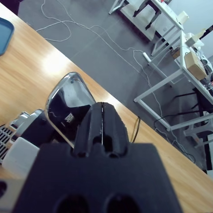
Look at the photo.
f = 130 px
Query: Roughly how far is the spot at (101,64) from the spot at (200,24) in the actual scene?
1) 16.1 feet
2) 7.3 feet
3) 10.9 feet
4) 24.0 feet
Result: 3
Query: Give an estimate of the distance between the spot at (142,41) and the spot at (99,39).
1) 18.5 feet
2) 9.4 feet
3) 4.8 feet
4) 36.3 feet
Result: 3
Query: Which of the spot at (101,64) and the spot at (200,24) is at the front, depth-wise?
1) the spot at (101,64)
2) the spot at (200,24)
Result: 1
